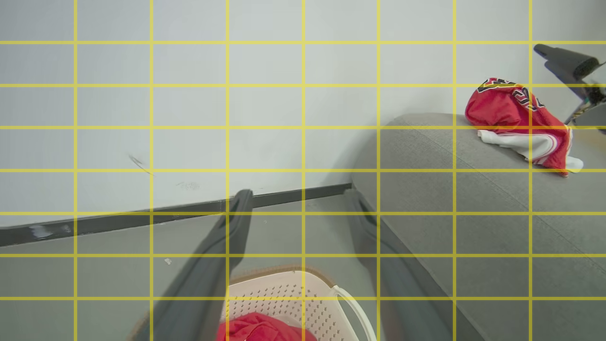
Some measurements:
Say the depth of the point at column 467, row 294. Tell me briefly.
Looks like 413 mm.

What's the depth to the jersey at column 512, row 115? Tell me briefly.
Approximately 432 mm.

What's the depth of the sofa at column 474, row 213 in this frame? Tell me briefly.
About 399 mm.

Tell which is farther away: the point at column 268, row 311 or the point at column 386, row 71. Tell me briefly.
Probably the point at column 386, row 71.

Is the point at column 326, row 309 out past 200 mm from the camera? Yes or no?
yes

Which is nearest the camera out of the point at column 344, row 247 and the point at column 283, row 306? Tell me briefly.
The point at column 283, row 306 is nearer the lens.

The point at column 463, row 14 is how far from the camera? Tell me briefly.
I'd estimate 518 mm.

